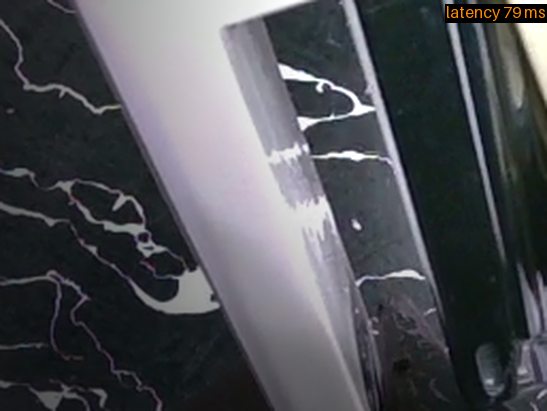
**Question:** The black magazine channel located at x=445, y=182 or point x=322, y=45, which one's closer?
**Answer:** the black magazine channel located at x=445, y=182

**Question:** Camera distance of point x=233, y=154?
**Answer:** I'd say 0.063 metres.

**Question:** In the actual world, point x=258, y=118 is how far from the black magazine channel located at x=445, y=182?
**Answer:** My estimate is 0.019 metres.

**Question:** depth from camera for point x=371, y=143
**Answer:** Maybe 0.237 metres.

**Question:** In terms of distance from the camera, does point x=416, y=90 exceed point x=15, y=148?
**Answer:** nope

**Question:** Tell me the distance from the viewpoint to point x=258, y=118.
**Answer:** I'd say 0.063 metres.

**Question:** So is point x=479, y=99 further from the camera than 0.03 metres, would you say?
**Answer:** yep

